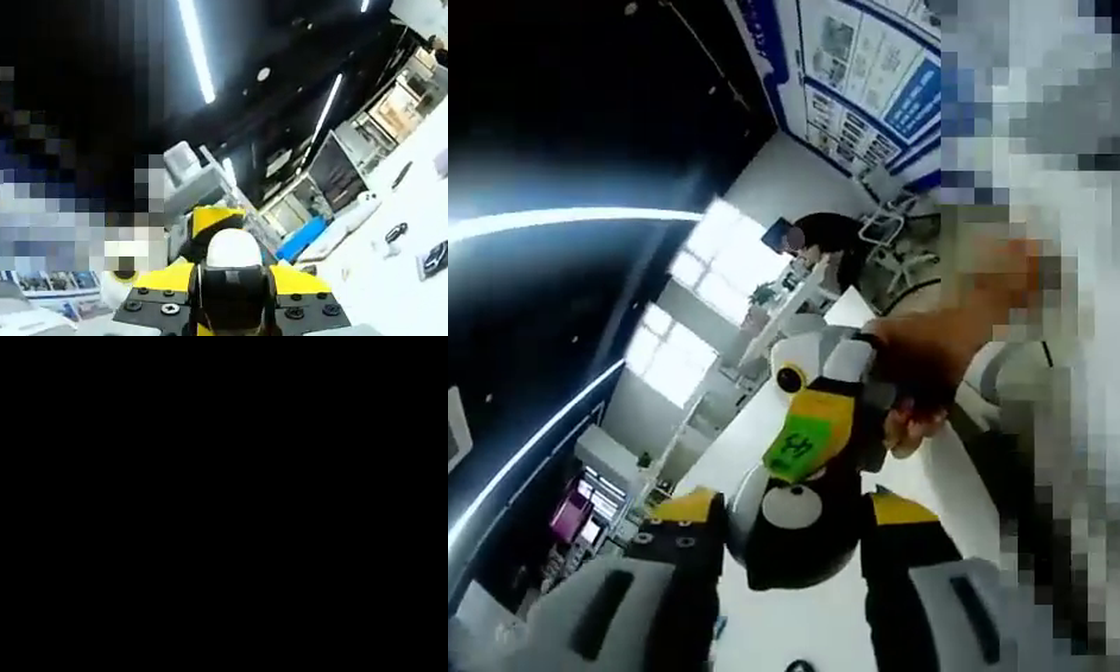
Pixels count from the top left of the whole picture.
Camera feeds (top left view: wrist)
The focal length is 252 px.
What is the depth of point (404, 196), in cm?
44.2
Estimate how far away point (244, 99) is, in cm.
364.0
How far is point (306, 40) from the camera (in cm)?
340.1
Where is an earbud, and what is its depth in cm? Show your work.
Location: (233, 252)
Endpoints: (207, 249), (260, 247)
Span in the image = √((260 − 207)² + (249 − 247)²) = 53 px
True span ≈ 2.4 cm
Depth = focal length × true span / span in the image = 252 × 2.4 / 53 = 11.4 cm
